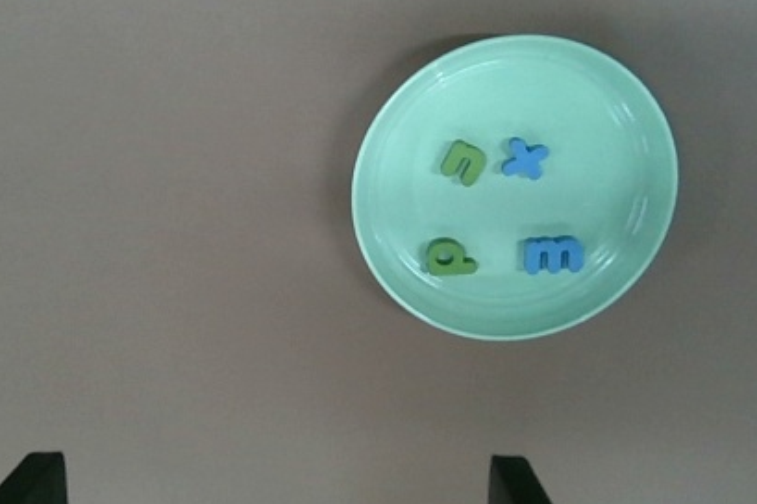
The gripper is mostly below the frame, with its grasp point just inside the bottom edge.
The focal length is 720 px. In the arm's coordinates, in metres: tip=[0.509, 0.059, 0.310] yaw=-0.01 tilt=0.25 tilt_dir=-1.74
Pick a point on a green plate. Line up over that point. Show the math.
Green plate: at (498, 236)
Going straight down, the gripper lands at: (325, 158)
Gap right in the picture ≈ 0.115 m
Gap up in the picture ≈ -0.054 m
Picture right, in the arm's axes = (cos(yaw), sin(yaw)) = (cos(-0.01), sin(-0.01)) = (1.000, -0.010)
Picture up, in the arm's axes = (-sin(yaw), cos(yaw)) = (0.010, 1.000)
Move = gap right × picture right + gap up × picture up = 0.115 × (1.000, -0.010) + (-0.054) × (0.010, 1.000) = (0.114, -0.055) m
Goal = tip + move = (0.509, 0.059) + (0.114, -0.055) = (0.623, 0.004) m
Length of the move = √(0.114² + (-0.055)²) = 0.127 m
Lined up already (within 0.02 m)? 0.127 ≥ 0.02, so no
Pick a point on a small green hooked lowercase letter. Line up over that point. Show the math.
Small green hooked lowercase letter: at (446, 258)
Going straight down, the gripper lands at: (325, 158)
Gap right in the picture ≈ 0.081 m
Gap up in the picture ≈ -0.069 m
Picture right, in the arm's axes = (cos(yaw), sin(yaw)) = (cos(-0.01), sin(-0.01)) = (1.000, -0.010)
Picture up, in the arm's axes = (-sin(yaw), cos(yaw)) = (0.010, 1.000)
Move = gap right × picture right + gap up × picture up = 0.081 × (1.000, -0.010) + (-0.069) × (0.010, 1.000) = (0.080, -0.070) m
Goal = tip + move = (0.509, 0.059) + (0.080, -0.070) = (0.589, -0.011) m
Length of the move = √(0.080² + (-0.070)²) = 0.106 m
Lined up already (within 0.02 m)? 0.106 ≥ 0.02, so no
